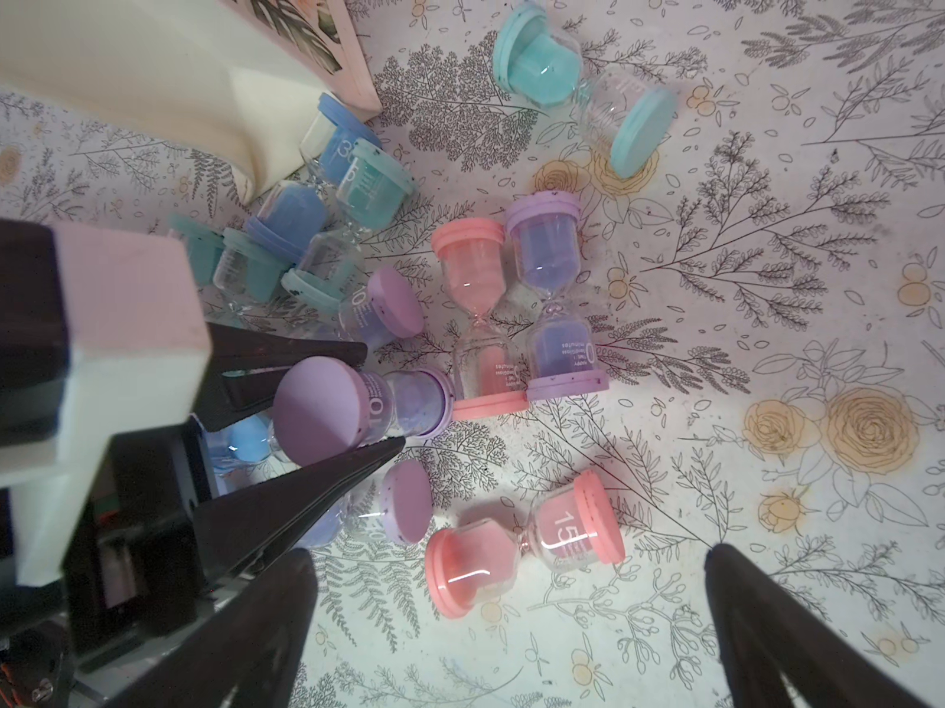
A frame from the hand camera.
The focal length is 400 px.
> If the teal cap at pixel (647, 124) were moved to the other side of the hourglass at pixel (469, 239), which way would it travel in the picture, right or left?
Left.
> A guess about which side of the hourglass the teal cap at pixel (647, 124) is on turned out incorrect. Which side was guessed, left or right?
Left.
